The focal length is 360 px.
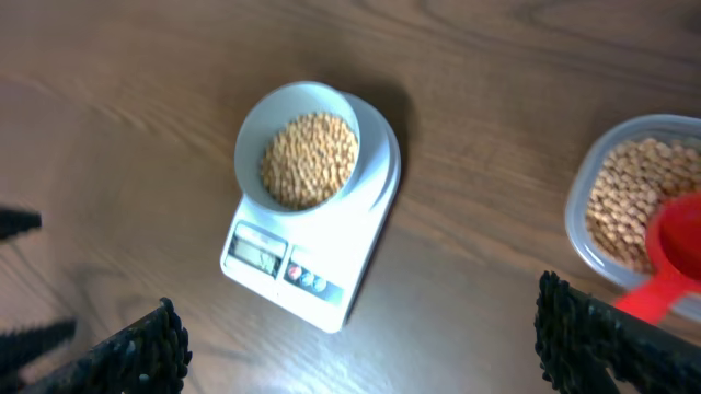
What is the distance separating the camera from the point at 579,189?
0.242m

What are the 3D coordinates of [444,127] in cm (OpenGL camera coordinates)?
(9.6, 6.7, -35.2)

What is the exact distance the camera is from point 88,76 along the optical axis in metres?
0.544

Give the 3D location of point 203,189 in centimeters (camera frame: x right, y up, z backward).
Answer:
(-17.6, 0.6, -43.3)

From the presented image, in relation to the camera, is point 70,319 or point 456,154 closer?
point 456,154

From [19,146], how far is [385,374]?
0.660 m

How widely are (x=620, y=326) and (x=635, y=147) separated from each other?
24.1 centimetres

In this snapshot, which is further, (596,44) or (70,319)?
(70,319)

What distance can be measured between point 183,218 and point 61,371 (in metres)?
0.403

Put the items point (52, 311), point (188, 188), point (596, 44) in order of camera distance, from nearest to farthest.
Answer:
point (596, 44) < point (188, 188) < point (52, 311)

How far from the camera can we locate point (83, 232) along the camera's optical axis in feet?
1.594

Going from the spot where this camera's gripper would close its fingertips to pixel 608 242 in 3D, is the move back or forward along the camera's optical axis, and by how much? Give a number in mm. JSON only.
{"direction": "forward", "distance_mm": 152}

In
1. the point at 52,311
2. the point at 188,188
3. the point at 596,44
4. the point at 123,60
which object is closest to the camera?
the point at 596,44

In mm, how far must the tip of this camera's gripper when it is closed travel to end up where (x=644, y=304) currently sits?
217

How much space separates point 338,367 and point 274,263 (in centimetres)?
12.0

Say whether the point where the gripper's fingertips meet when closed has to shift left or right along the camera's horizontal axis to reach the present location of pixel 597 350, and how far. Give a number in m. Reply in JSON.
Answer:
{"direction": "right", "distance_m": 0.051}

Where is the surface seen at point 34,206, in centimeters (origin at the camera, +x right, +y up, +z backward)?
(-47.0, -1.7, -52.9)

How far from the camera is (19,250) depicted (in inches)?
20.59

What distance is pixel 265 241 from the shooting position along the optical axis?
369 millimetres

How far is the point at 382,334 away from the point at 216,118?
0.322 m

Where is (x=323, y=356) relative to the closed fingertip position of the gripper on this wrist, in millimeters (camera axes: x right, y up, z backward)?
(-23, -124, -255)

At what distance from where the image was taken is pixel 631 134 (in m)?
0.240

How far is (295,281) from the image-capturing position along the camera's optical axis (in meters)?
0.354

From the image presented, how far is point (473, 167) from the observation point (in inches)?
13.25

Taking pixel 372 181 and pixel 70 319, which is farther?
pixel 70 319

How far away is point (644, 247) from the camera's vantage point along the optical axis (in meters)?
0.239

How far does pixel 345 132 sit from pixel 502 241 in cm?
17.2
